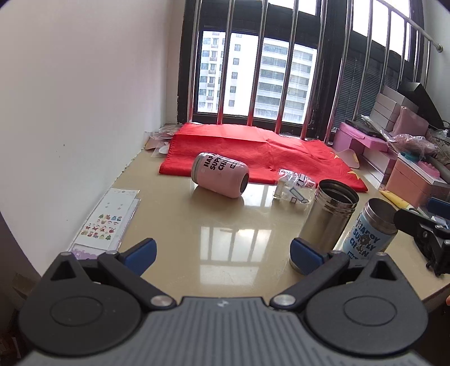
how far between the red cloth at pixel 266,151 and the pink cup at pixel 224,176 274 mm
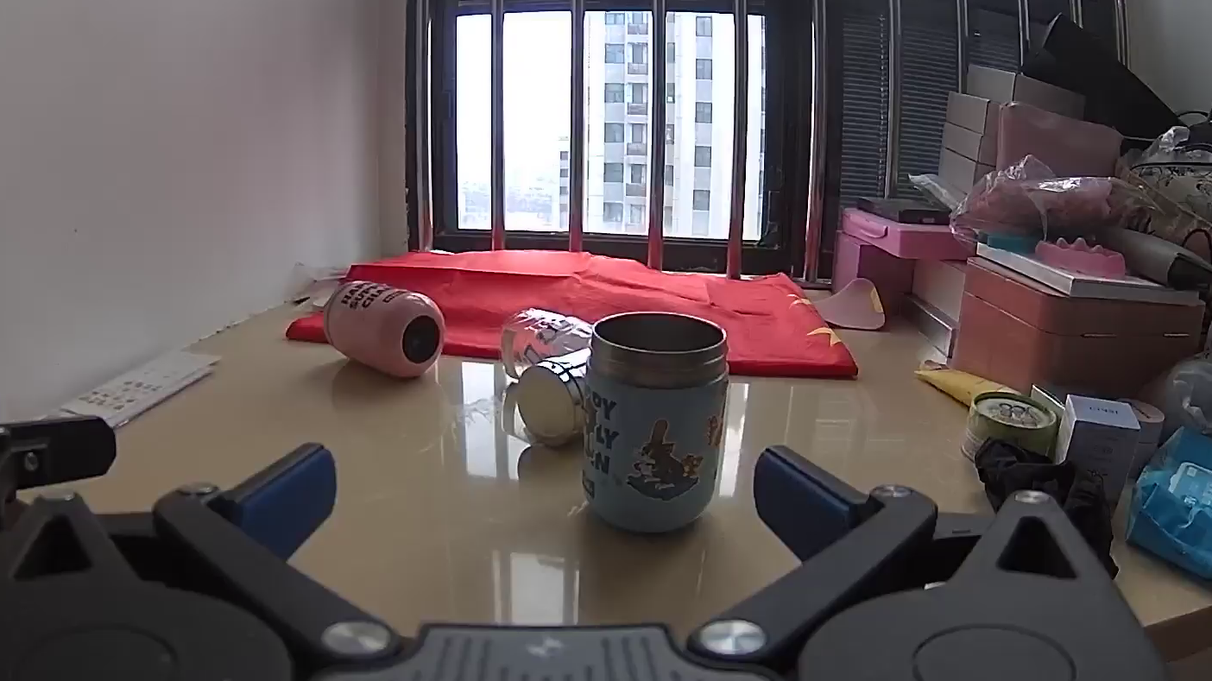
how far between the blue printed cup at pixel 657,370 and the red cloth at pixel 777,336 456 mm
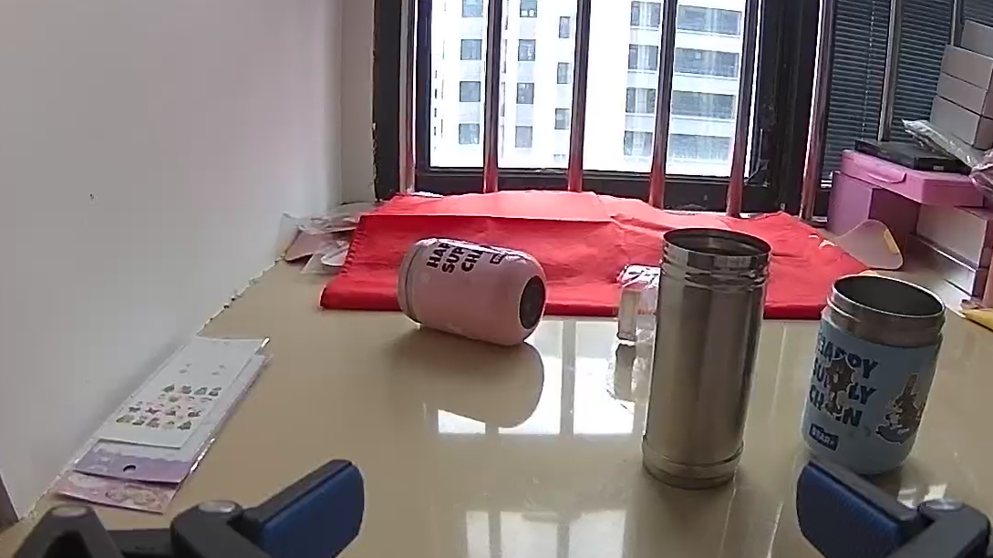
how far between the red cloth at pixel 583,238 and the pink cup at pixel 476,292 273 mm
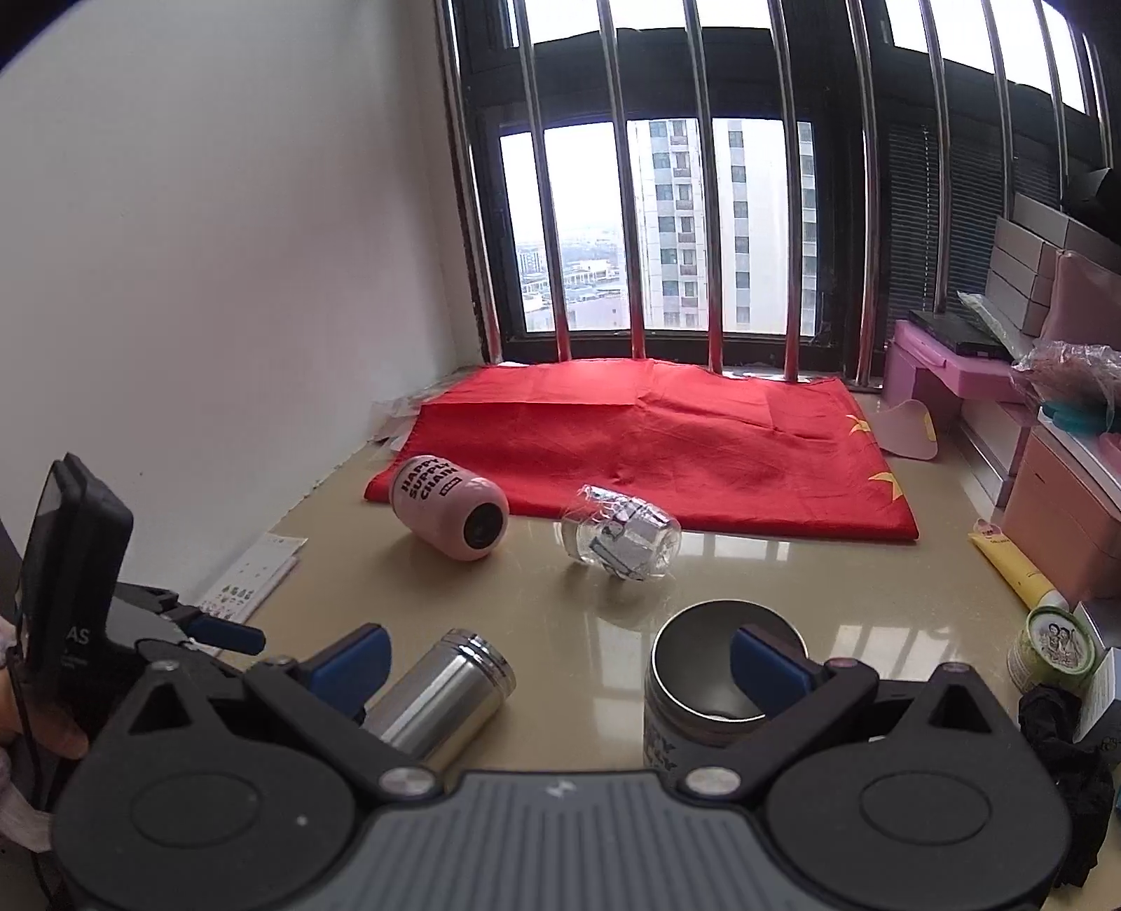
how far between the pink cup at pixel 449,507 and the red cloth at pixel 749,457 351 mm
